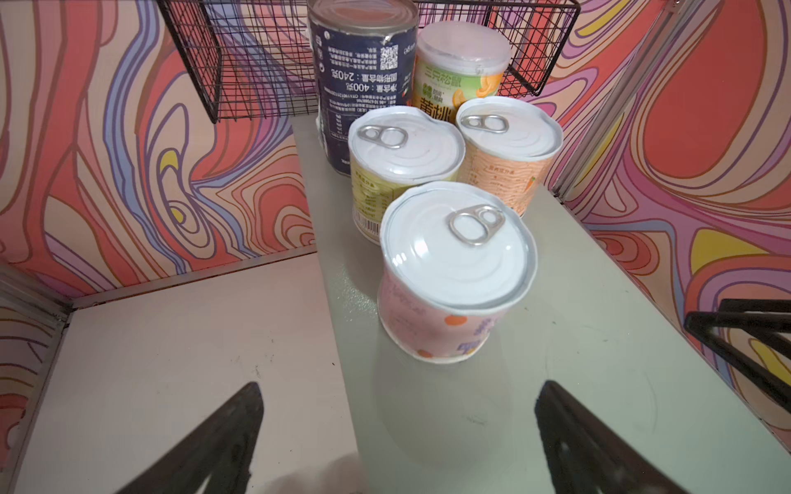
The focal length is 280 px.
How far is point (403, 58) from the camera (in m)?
0.18
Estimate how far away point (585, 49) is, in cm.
54.1
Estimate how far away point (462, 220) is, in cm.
14.3
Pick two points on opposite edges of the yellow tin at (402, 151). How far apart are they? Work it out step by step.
True size ~ 7.8 cm
Edge pixels: (352, 193), (440, 121)
Apparent size = sqrt((440 - 352)**2 + (193 - 121)**2) = 114 px
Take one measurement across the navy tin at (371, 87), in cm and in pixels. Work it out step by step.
True size ~ 6.8 cm
Edge pixels: (317, 87), (411, 87)
Apparent size = 411 - 317 = 94 px
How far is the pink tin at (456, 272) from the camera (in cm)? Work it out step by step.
True size ~ 6.8 cm
Edge pixels: (384, 269), (534, 277)
Apparent size = sqrt((534 - 384)**2 + (277 - 269)**2) = 150 px
Distance from the camera = focal length * true size / apparent size = 280 * 6.8 / 150 = 12.7 cm
